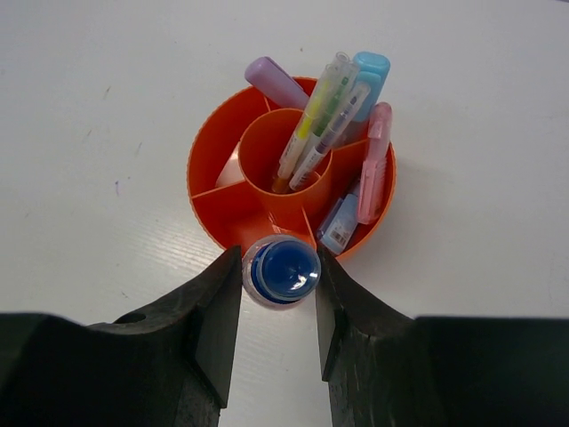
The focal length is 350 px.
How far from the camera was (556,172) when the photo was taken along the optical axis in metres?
0.325

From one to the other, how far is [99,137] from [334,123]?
29.5 cm

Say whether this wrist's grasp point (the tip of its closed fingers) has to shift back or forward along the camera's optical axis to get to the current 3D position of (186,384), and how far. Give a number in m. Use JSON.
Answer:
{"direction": "back", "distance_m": 0.078}

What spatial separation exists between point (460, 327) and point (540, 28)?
18.56 inches

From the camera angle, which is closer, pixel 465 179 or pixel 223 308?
pixel 223 308

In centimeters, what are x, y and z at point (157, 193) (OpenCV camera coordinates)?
(-13.6, -1.8, 35.2)

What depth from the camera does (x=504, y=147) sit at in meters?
0.336

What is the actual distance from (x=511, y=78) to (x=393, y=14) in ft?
0.478

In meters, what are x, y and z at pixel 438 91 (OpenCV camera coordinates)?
(0.152, -0.124, 0.360)

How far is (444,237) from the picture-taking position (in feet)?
1.035

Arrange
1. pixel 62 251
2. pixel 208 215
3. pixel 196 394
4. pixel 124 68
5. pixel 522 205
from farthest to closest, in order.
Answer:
pixel 124 68 → pixel 62 251 → pixel 522 205 → pixel 208 215 → pixel 196 394

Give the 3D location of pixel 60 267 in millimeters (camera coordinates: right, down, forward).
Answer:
(-227, 55, 338)

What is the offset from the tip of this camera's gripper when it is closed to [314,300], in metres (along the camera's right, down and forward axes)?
(0.025, 0.060, 0.160)

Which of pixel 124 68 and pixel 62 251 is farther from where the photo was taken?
pixel 124 68

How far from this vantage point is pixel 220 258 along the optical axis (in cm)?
12.8

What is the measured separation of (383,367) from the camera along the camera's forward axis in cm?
4.8

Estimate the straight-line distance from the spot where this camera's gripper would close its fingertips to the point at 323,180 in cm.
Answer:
8.6

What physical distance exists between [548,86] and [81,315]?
1.677 ft

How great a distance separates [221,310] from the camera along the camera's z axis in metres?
0.104

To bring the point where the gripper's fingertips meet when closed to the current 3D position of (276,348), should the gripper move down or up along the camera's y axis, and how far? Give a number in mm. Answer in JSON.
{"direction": "down", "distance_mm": 99}

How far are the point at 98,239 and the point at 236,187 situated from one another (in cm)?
18.6

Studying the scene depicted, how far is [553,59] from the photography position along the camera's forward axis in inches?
14.17

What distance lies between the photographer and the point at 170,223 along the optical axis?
1.119 ft

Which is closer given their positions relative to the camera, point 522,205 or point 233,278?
point 233,278

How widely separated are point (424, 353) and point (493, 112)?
0.384m

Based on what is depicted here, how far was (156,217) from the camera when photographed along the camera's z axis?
1.129ft

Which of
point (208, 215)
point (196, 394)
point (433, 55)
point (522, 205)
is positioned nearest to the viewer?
point (196, 394)
